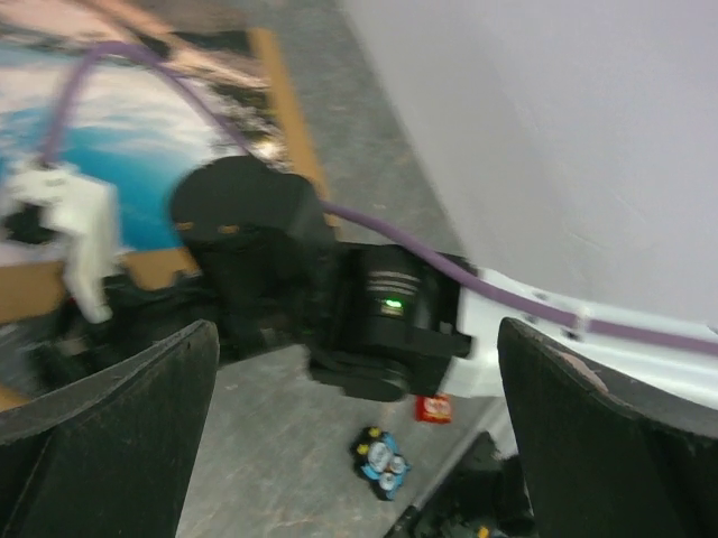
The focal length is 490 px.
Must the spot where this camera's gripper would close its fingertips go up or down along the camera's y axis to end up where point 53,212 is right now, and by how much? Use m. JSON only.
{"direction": "up", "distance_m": 0.045}

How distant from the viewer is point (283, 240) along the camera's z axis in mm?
213

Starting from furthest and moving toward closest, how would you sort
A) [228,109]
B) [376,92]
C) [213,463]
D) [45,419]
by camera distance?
[376,92], [228,109], [213,463], [45,419]

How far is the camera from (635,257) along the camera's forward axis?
2.215ft

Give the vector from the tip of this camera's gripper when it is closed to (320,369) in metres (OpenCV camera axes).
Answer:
(-0.020, 0.035, 0.111)

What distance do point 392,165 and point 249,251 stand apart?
1.790ft

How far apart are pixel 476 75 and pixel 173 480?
73.5 cm

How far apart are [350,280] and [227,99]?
36.4 cm

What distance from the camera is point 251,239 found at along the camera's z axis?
21.4cm

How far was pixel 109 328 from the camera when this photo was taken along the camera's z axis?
0.249m

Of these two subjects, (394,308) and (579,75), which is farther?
(579,75)

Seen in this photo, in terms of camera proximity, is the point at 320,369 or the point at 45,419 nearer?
the point at 45,419

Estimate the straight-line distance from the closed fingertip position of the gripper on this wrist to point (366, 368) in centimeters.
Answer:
10.4

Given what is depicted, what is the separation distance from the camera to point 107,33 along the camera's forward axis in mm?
473

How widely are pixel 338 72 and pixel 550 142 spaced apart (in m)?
0.325

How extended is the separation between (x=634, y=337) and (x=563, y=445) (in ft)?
0.590

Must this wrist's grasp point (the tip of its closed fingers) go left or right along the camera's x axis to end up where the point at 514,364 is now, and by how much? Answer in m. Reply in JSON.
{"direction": "right", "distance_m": 0.043}

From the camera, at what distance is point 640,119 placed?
0.616 metres

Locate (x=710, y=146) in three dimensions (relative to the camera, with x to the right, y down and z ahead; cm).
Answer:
(42.6, -14.9, 57.9)

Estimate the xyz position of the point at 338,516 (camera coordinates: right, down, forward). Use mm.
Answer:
(-21, 249, 486)

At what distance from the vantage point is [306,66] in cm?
66.9

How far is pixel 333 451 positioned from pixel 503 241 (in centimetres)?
45.1

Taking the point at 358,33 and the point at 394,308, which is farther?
the point at 358,33

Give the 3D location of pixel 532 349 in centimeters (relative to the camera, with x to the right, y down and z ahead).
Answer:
(4.3, 2.0, 11.9)

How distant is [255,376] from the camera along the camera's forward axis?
47.4 cm

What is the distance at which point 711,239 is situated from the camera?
2.006ft

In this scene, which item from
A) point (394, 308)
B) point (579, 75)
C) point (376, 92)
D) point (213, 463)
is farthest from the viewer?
point (376, 92)
